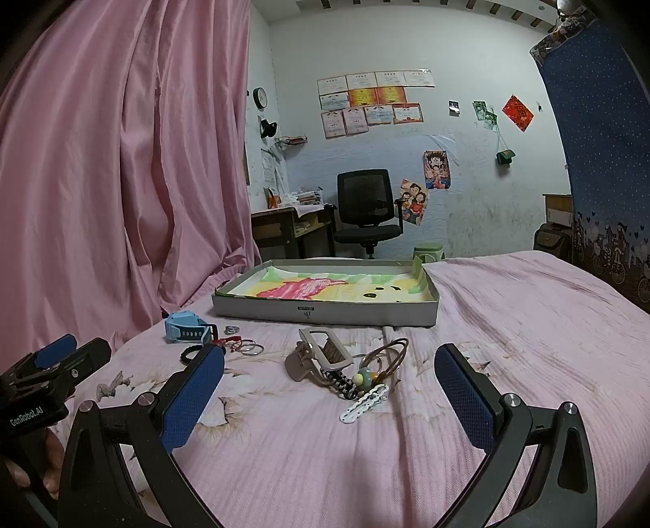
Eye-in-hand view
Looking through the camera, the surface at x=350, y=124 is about 2.002 m away.
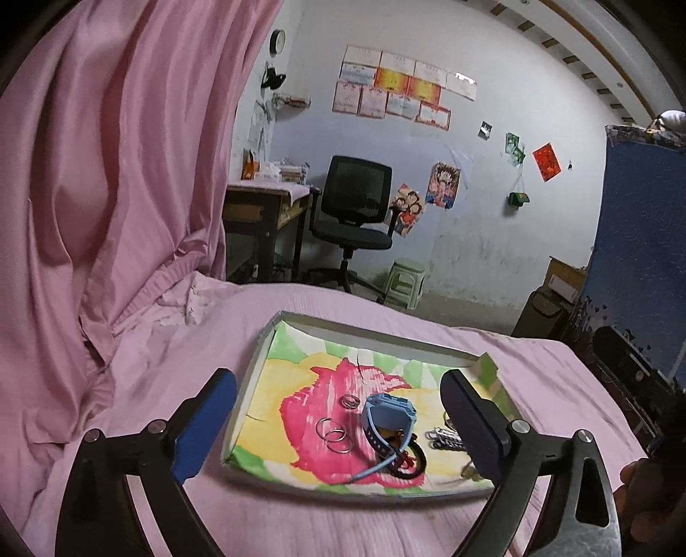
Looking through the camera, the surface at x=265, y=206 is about 0.864 m away.
